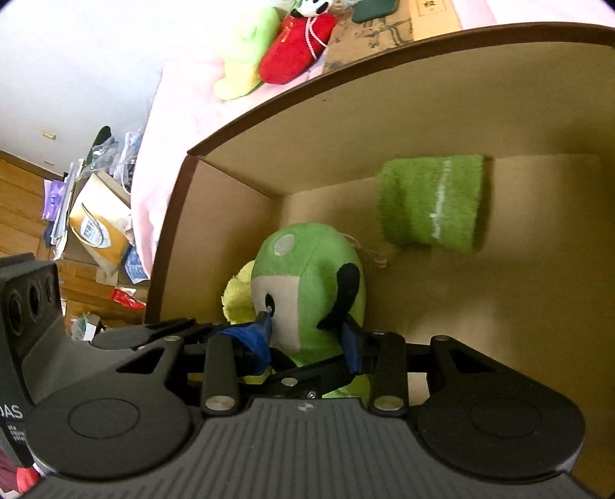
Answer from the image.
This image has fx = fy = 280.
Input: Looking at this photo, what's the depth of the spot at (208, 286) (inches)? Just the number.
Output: 9.1
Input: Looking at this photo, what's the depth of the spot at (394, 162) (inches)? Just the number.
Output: 7.2
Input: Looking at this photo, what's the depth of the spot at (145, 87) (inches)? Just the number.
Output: 24.9
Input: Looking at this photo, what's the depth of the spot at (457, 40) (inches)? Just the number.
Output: 3.7
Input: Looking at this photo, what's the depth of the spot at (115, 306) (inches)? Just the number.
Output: 74.4
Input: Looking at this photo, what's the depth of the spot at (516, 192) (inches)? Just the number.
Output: 6.0
